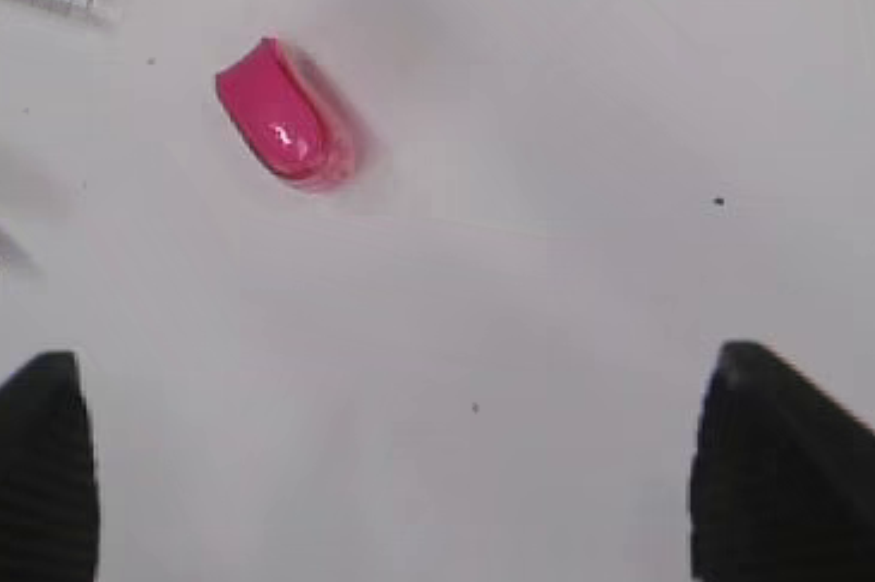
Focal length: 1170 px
The lateral correction needed for the pink sharpener at (279,113) is to the left.
Only counting the approach direction, the pink sharpener at (279,113) is forward of the fingertip plane by 15.3cm.
